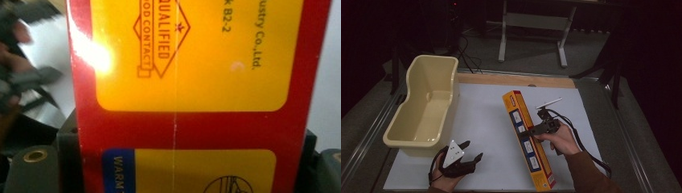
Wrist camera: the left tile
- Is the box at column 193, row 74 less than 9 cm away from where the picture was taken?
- yes
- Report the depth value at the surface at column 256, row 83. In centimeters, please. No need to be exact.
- About 6 cm.
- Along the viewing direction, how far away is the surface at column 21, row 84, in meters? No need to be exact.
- It's about 0.22 m away.
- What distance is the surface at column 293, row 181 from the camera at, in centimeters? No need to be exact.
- It's about 7 cm away.
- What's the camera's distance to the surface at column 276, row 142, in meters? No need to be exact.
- Somewhere near 0.07 m.
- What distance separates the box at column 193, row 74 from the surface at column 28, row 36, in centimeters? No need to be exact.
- Roughly 27 cm in a straight line.
